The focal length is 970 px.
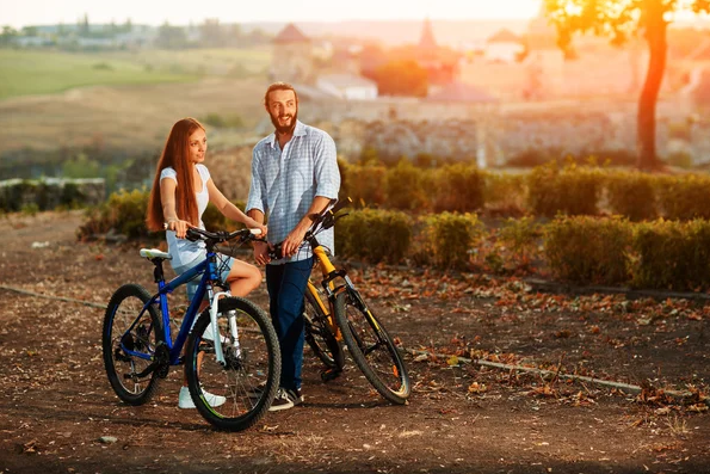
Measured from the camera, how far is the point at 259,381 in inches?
258

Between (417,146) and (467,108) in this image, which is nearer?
(417,146)

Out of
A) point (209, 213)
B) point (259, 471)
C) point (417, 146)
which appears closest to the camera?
point (259, 471)

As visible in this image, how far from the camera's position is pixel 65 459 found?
5.31m

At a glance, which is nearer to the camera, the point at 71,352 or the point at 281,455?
the point at 281,455

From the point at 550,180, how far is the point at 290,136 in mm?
9811

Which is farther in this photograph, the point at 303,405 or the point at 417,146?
the point at 417,146

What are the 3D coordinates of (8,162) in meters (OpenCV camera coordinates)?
(-27.18, -5.81, 75.83)

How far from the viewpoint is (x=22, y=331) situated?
8831mm

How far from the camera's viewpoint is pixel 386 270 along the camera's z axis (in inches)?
452

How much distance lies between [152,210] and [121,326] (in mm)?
939

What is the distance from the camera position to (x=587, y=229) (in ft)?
34.1

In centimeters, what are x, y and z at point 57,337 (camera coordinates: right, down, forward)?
(-263, 89, 854)

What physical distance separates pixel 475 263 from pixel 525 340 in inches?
129

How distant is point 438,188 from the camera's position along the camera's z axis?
16014 mm

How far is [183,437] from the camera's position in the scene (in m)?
5.63

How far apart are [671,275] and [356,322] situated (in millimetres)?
4941

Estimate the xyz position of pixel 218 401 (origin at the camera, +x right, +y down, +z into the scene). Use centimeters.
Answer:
(-82, 99, 582)

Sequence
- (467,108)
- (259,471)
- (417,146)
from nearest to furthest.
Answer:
1. (259,471)
2. (417,146)
3. (467,108)

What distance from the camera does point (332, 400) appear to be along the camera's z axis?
251 inches

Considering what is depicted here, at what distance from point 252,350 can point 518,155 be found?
3961 cm

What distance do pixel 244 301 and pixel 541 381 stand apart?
2.41 m

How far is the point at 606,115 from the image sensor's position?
153 ft
